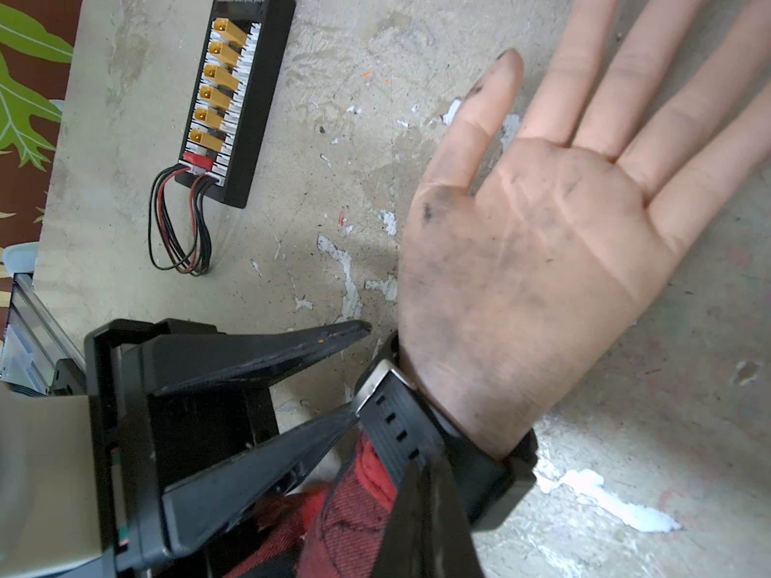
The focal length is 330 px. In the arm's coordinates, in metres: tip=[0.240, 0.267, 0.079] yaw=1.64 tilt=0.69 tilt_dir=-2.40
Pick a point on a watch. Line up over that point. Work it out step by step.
Watch: at (483, 472)
Where the gripper would land: (491, 412)
Offset right in the picture ≈ 0.013 m (measured parallel to the ground, though from here the point appears left of the landing spot)
Offset up in the picture ≈ -0.002 m
Picture right, in the arm's axes = (cos(yaw), sin(yaw)) = (cos(1.64), sin(1.64)) = (-0.069, 0.998)
Picture up, in the arm's axes = (-sin(yaw), cos(yaw)) = (-0.998, -0.069)
Move = offset right × picture right + offset up × picture up = 0.013 × (-0.069, 0.998) + (-0.002) × (-0.998, -0.069) = (0.001, 0.013) m
Goal = tip + move = (0.240, 0.267) + (0.001, 0.013) = (0.241, 0.280) m
Length of the move = √(0.001² + 0.013²) = 0.013 m
Lined up already (within 0.02 m)? 0.013 < 0.02, so yes
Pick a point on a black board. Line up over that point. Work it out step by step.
Black board: at (228, 100)
Where the gripper would land: (491, 412)
Offset right in the picture ≈ -0.182 m
Offset up in the picture ≈ 0.183 m
Picture right, in the arm's axes = (cos(yaw), sin(yaw)) = (cos(1.64), sin(1.64)) = (-0.069, 0.998)
Picture up, in the arm's axes = (-sin(yaw), cos(yaw)) = (-0.998, -0.069)
Move = offset right × picture right + offset up × picture up = -0.182 × (-0.069, 0.998) + 0.183 × (-0.998, -0.069) = (-0.170, -0.194) m
Goal = tip + move = (0.240, 0.267) + (-0.170, -0.194) = (0.070, 0.073) m
Length of the move = √((-0.170)² + (-0.194)²) = 0.258 m
Lined up already (within 0.02 m)? 0.258 ≥ 0.02, so no
